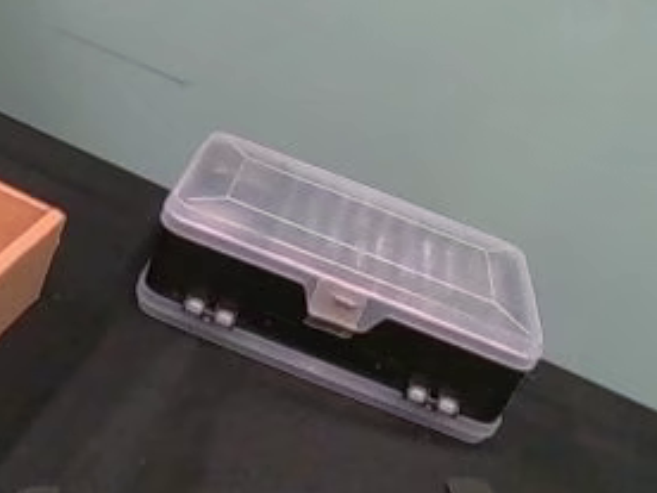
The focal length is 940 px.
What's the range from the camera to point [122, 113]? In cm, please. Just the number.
76.0

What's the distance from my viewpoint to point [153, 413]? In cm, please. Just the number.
33.0

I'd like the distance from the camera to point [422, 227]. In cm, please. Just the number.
42.6

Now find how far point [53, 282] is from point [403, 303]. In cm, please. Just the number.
13.9

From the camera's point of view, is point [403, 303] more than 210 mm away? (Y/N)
Y

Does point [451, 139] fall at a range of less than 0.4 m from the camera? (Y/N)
N

